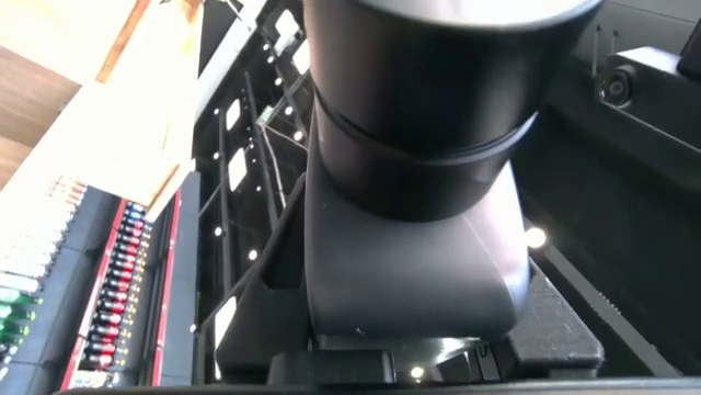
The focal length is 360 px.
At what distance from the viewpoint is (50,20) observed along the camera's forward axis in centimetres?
50.1

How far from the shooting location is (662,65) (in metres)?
0.164

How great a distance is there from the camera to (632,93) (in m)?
0.174

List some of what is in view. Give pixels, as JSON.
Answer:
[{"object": "dark bottle", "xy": [416, 131]}]

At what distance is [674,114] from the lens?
0.552ft

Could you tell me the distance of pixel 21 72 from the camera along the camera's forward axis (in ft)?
1.687

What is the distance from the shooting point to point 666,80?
16.0cm

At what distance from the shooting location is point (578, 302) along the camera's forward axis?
2414 millimetres

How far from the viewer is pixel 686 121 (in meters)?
0.166
